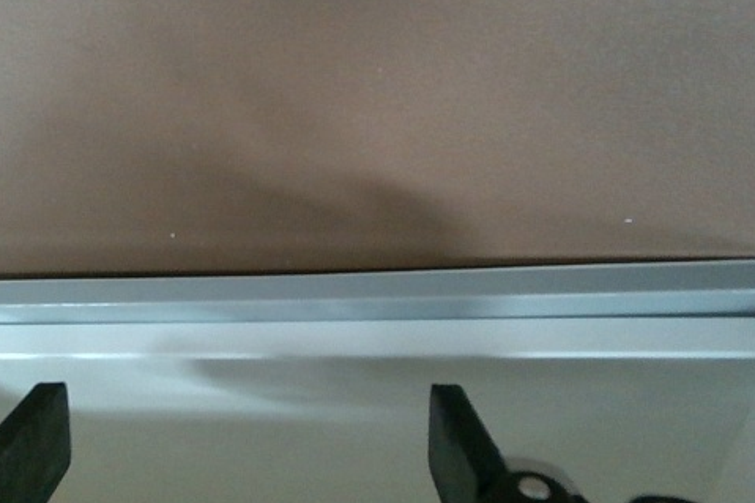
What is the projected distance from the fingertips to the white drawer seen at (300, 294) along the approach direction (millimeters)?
9 mm forward.
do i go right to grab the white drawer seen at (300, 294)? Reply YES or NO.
YES
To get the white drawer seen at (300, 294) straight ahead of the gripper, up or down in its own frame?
Up.
